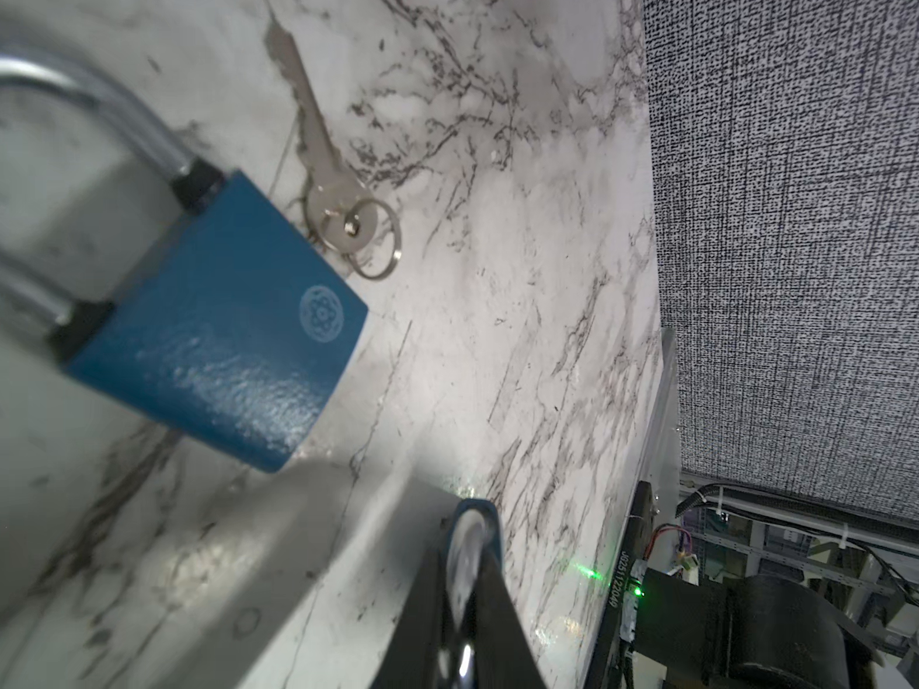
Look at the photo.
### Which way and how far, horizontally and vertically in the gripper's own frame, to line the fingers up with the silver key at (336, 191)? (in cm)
left: 2.6 / up: 7.8

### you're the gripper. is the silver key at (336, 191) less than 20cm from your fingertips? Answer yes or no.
Yes

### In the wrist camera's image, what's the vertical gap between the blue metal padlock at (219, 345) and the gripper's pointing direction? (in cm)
up: 6.1

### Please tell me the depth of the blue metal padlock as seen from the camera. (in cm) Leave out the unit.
6.0

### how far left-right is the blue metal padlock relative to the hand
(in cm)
left: 3.6

